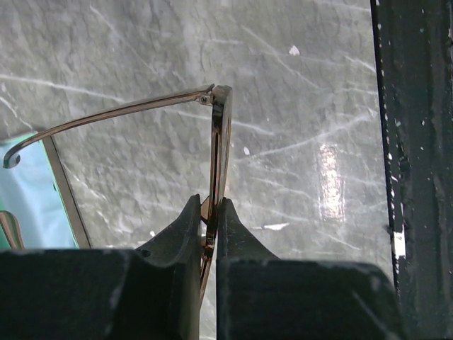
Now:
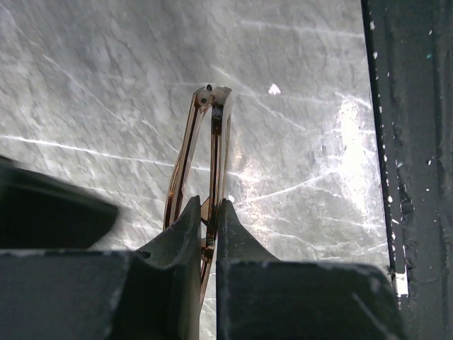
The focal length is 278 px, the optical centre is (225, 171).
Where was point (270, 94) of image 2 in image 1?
[290, 54]
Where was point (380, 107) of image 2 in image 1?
[382, 71]
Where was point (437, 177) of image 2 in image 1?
[429, 136]
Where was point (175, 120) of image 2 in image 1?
[203, 73]
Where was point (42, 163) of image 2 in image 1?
[66, 109]
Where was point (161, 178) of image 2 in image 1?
[181, 128]
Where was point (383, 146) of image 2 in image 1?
[385, 106]
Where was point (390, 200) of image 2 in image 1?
[390, 158]
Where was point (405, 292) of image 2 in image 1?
[403, 254]
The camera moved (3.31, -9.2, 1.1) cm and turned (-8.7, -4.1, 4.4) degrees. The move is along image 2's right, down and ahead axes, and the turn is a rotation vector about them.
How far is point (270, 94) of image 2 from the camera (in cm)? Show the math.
Match in image 1: (290, 54)
Lens distortion: small
Without the rotation = (290, 54) rotated by (8.7, 4.1, -4.4) degrees = (306, -9)
Parallax in y = -9 - 94 = -103 px
Pixels from centre = -9 - 171 = -180 px
Depth = (focal length * move down - pixels from centre * move ahead) / parallax = (278 * (-9.2) - (-180) * 1.1) / (-103) = (-2557.6 - (-198)) / (-103) = -2359.6 / (-103) = 22.9 cm
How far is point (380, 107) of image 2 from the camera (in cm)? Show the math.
Match in image 1: (382, 71)
Lens distortion: small
Without the rotation = (382, 71) rotated by (8.7, 4.1, -4.4) degrees = (412, 0)
Parallax in y = 0 - 107 = -107 px
Pixels from centre = 0 - 171 = -171 px
Depth = (focal length * move down - pixels from centre * move ahead) / parallax = (278 * (-9.2) - (-171) * 1.1) / (-107) = (-2557.6 - (-188.1)) / (-107) = -2369.5 / (-107) = 22.1 cm
